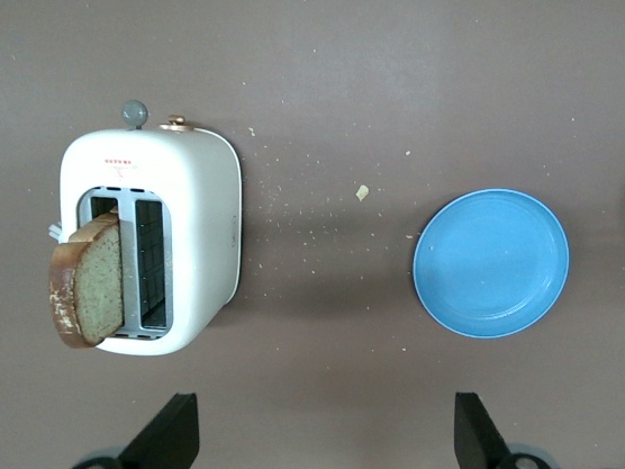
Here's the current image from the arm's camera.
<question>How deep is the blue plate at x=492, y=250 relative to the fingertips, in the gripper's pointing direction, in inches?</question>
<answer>15.8 inches</answer>
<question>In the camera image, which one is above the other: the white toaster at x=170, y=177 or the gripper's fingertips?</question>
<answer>the white toaster at x=170, y=177</answer>
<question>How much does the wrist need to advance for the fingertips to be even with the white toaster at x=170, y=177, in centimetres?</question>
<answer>23.7 centimetres</answer>
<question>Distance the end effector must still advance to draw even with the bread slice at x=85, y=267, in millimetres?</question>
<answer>198 millimetres</answer>
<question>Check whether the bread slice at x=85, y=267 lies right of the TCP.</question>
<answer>no</answer>
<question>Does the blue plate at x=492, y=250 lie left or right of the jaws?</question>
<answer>right</answer>
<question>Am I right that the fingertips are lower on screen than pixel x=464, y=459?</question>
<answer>no</answer>
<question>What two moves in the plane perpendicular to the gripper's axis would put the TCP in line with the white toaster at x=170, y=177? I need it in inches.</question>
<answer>6.2 inches left; 3.8 inches up</answer>
